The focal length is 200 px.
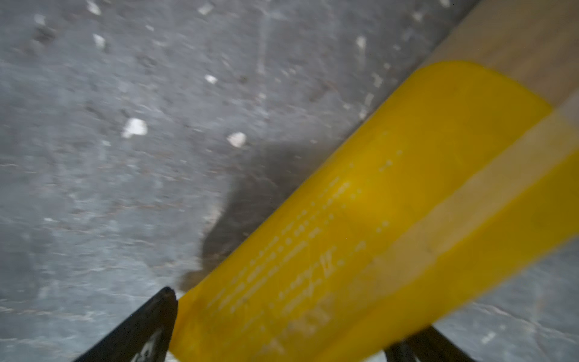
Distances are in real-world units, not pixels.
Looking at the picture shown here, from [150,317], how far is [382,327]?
8.0cm

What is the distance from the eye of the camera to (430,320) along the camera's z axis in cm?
6.5

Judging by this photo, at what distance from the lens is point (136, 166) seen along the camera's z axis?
10.3 centimetres

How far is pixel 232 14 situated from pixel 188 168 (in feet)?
0.216

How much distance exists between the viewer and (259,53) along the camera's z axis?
86 mm

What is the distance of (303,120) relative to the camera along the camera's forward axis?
0.090 metres

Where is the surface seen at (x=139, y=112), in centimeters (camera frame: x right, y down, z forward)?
(-6.7, -3.1, 9.7)

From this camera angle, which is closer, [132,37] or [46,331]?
[132,37]

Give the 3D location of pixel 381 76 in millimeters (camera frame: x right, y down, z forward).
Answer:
(42, -40, 83)

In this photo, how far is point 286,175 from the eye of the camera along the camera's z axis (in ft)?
0.314

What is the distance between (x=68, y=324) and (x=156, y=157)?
0.125m

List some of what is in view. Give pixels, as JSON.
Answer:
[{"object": "bag", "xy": [408, 203]}]

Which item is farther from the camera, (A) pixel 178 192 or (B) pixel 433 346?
(A) pixel 178 192

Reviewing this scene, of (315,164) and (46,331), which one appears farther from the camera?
(46,331)

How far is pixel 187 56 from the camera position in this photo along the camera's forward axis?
90 mm

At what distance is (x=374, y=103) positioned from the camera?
0.282 feet

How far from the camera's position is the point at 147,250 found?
11.2 centimetres
